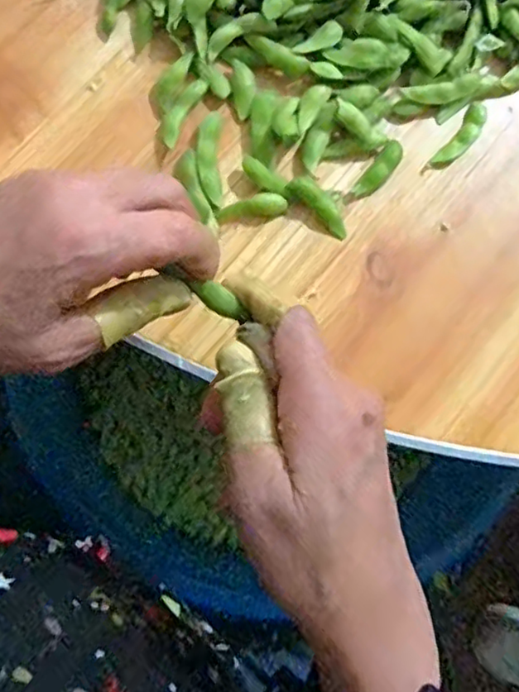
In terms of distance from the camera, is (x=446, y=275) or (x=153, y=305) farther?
(x=446, y=275)

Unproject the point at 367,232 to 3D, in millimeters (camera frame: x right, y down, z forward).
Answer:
(59, -65, 334)

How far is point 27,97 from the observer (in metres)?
0.327

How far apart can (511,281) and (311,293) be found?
110mm

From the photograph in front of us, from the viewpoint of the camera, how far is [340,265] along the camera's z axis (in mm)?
331

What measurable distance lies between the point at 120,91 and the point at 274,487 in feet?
0.783

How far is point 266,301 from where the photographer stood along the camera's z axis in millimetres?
244

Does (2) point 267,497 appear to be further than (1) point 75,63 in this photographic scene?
No

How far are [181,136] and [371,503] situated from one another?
0.214 metres

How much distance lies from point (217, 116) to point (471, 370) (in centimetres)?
19.6

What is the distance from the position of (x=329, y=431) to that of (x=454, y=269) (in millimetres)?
157

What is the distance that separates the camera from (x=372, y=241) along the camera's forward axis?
0.334 meters

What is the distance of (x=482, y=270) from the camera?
0.336 meters

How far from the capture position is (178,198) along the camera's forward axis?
237 mm

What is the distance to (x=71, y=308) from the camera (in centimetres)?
22.7

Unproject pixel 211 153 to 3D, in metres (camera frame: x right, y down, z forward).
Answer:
(-0.027, -0.108, 0.325)

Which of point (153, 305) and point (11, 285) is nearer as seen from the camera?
point (11, 285)

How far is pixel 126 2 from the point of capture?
1.085ft

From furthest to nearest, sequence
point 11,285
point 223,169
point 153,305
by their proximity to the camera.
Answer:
point 223,169 → point 153,305 → point 11,285

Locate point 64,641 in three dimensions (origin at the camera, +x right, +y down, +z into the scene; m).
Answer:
(-0.076, 0.112, 0.255)

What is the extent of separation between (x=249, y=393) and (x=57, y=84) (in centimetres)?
22.2

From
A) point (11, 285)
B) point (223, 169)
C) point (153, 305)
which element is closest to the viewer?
point (11, 285)

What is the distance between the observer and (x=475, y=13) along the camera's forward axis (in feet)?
1.094
